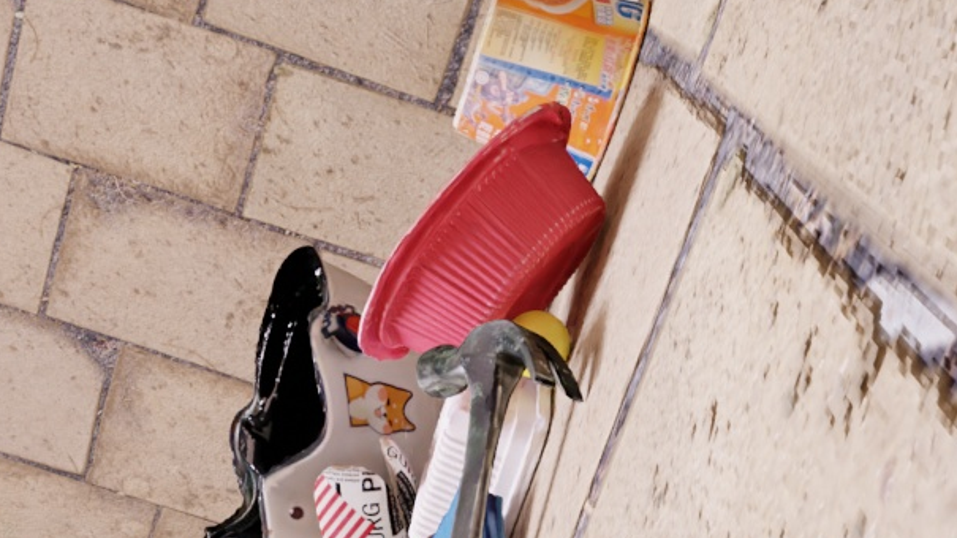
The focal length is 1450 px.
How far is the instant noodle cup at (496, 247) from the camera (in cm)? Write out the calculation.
Edges: (570, 114), (360, 350)
Actual size ≈ 19.4 cm
Apparent size = √((570 - 360)² + (350 - 114)²) = 316 px
Depth = focal length × actual size / apparent size = 1450 × 19.4 / 316 = 89.0 cm
